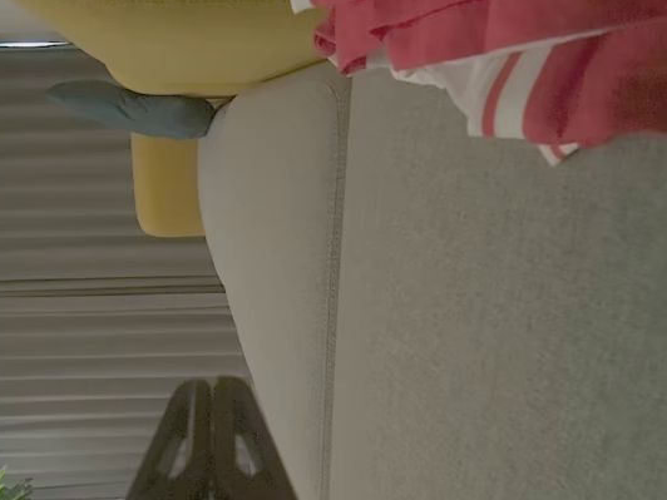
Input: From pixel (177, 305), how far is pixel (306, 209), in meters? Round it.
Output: 3.36 meters.
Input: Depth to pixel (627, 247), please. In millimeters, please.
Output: 173 millimeters.
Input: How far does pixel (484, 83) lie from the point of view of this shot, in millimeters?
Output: 184 millimeters.
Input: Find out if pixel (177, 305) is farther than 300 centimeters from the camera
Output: Yes.
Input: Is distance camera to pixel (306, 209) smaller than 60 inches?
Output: Yes.
